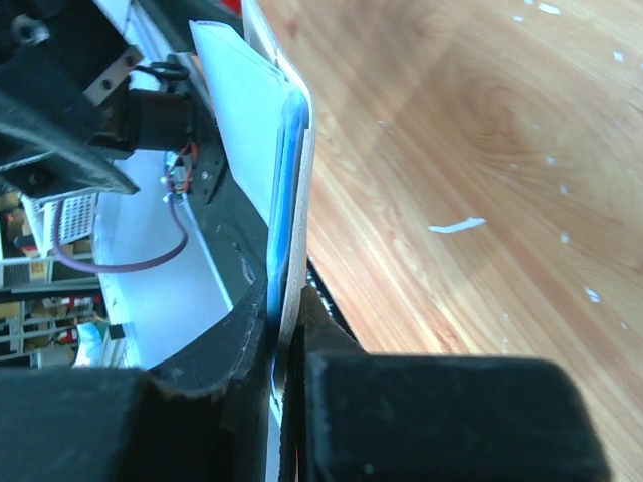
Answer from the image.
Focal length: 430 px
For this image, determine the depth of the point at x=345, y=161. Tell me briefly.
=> Its depth is about 29.6 centimetres.
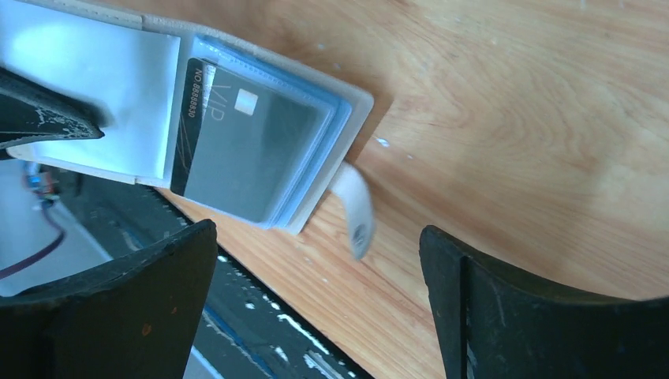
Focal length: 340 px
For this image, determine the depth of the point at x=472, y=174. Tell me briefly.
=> Its depth is about 15.5 centimetres.
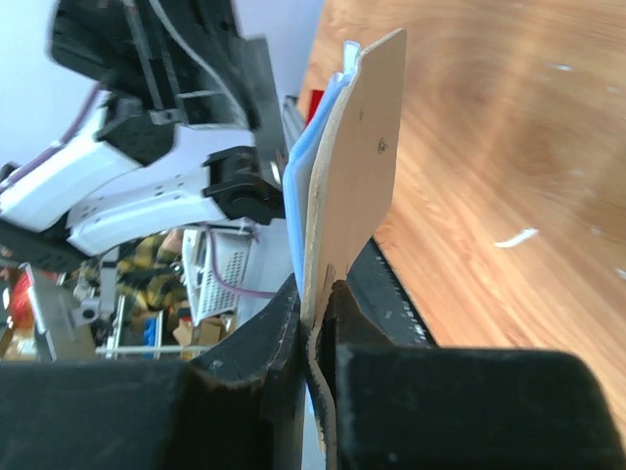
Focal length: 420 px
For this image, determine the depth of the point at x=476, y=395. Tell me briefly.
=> Its depth is about 3.1 centimetres.
